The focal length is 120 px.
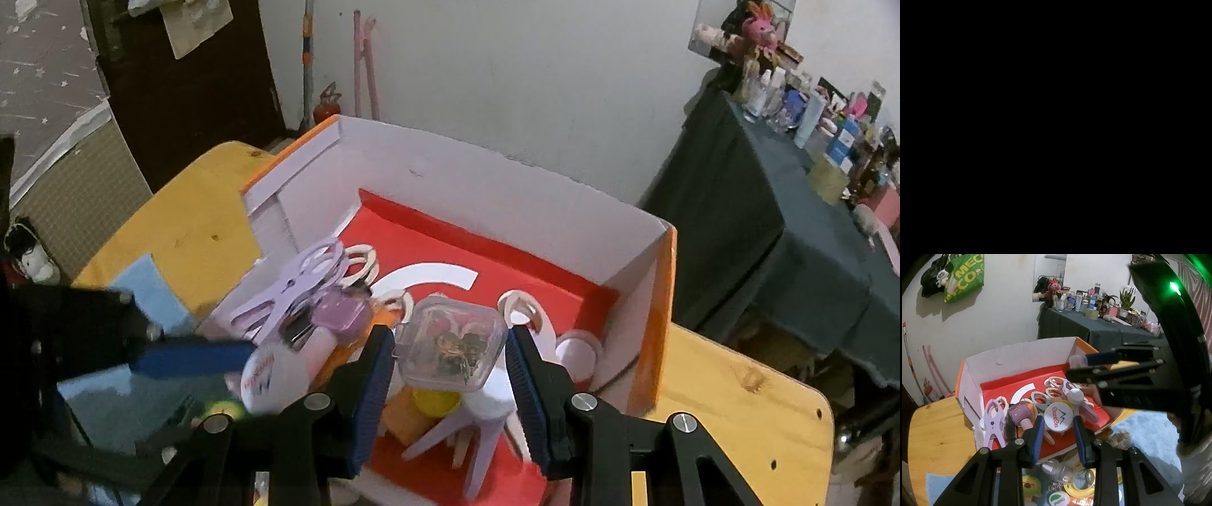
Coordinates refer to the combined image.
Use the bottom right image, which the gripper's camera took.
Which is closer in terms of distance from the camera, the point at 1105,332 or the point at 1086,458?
the point at 1086,458

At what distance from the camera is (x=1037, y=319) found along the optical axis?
106.2 cm

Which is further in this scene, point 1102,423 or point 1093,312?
point 1093,312

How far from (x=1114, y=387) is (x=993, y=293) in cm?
110.1

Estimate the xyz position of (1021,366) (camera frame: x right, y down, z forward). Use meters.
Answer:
(-0.086, -0.033, 0.286)

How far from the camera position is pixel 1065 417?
0.387 feet

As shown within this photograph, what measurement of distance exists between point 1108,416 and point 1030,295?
1.099 metres

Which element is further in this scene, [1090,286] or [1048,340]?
[1090,286]

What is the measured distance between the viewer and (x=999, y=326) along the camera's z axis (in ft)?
3.049

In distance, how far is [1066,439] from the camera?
206 mm

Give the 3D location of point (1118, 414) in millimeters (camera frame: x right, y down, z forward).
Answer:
(124, 69, 216)

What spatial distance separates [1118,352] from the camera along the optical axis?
0.142 m

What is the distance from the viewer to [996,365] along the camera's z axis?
25.0cm

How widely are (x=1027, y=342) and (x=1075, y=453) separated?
0.787ft

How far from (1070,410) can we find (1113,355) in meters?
0.090

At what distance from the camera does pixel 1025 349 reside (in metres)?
0.264

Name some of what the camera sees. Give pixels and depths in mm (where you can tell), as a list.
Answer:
- avocado toy [1030,486]: 120 mm
- small bottle [1058,470]: 145 mm
- white round lid [1057,414]: 120 mm
- open cardboard box [1018,358]: 269 mm
- dark-clothed table [1088,328]: 589 mm
- green-and-white lid [1058,499]

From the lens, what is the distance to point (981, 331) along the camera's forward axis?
86.1 centimetres
